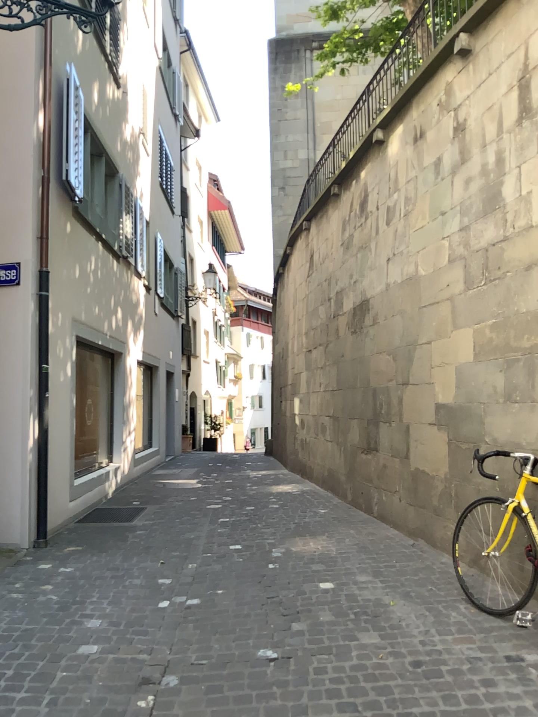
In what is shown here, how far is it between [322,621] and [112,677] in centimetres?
121

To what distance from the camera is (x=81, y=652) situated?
3121 millimetres

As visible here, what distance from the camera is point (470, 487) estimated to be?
4.36m

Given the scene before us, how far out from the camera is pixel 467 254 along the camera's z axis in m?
4.50

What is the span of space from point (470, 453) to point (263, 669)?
2256mm

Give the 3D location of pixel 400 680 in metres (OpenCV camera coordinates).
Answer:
(0.60, 1.49, 2.73)

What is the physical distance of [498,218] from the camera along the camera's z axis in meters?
4.10

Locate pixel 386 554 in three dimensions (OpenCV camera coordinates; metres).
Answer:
(0.91, 1.55, 4.68)

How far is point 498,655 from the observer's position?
9.62 ft

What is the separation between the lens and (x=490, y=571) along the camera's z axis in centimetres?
372

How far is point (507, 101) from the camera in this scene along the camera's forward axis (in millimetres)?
4059

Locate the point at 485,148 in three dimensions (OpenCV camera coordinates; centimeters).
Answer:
(157, -152, 436)

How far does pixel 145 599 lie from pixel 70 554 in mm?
1289

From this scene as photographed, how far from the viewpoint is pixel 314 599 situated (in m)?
3.81

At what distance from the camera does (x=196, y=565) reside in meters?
4.61
